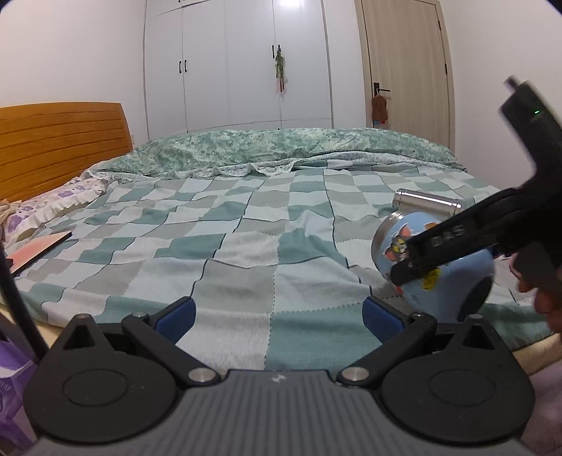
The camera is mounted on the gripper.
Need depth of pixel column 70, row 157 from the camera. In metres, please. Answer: Close to 1.110 m.
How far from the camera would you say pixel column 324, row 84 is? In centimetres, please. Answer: Maybe 190.7 cm.
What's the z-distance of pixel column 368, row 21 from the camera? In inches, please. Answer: Roughly 64.1 in from the viewpoint.
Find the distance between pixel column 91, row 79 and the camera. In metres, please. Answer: It's about 1.255 m away.
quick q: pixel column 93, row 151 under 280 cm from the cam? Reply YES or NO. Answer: YES
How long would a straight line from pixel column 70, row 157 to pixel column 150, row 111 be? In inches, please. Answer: Just about 46.4 in.
